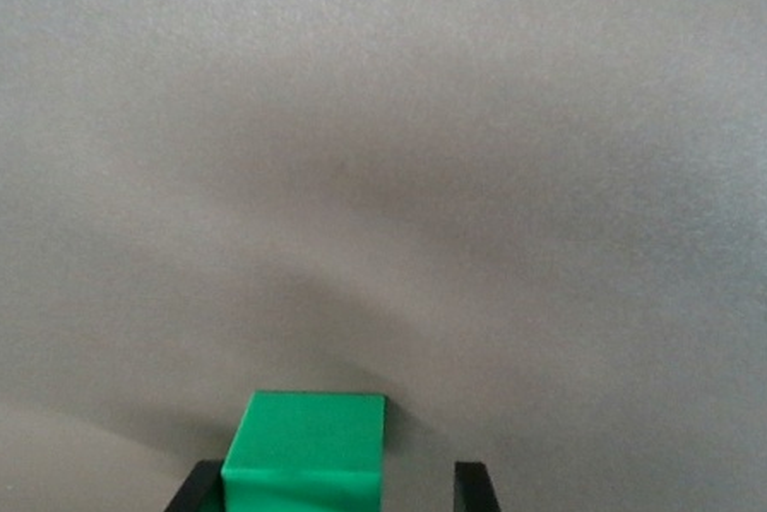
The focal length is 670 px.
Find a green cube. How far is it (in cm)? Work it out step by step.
Pixel: (302, 463)
Edge pixels: (224, 492), (380, 496)
Span in pixels = √((380 − 224)² + (496 − 492)²) = 156 px
Actual span ≈ 3.4 cm
Distance = focal length × actual span / span in pixels = 670 × 3.4 / 156 = 14.6 cm
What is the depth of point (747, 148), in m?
0.15
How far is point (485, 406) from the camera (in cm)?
17.5
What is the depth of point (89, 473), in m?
0.18
